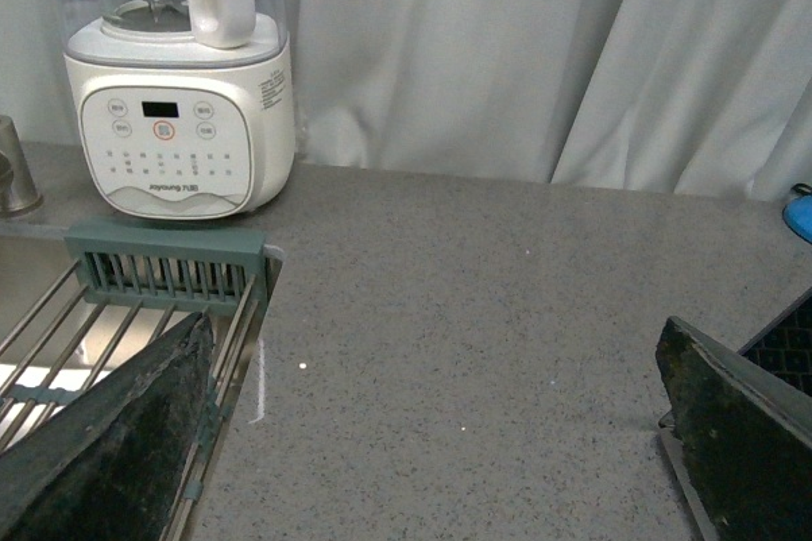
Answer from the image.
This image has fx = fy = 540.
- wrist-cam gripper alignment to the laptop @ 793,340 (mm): right by 210, then down by 124
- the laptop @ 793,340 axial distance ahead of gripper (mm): 138
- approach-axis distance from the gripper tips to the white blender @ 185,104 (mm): 374
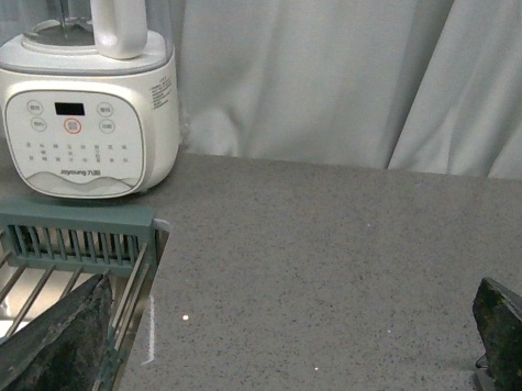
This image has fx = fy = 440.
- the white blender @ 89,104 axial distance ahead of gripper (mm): 374
